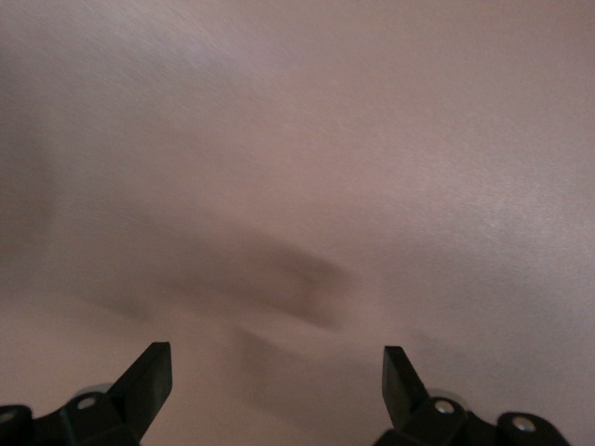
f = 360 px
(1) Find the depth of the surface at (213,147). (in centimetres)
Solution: Looks like 16.8 cm.
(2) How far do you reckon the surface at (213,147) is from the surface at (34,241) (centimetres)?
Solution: It's about 10.3 cm.
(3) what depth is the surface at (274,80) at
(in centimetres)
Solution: About 16.1 cm.
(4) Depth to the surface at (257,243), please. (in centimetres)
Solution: It's roughly 17.8 cm from the lens.
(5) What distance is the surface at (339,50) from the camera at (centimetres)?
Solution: Somewhere near 15.8 cm.
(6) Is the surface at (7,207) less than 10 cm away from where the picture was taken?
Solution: Nope
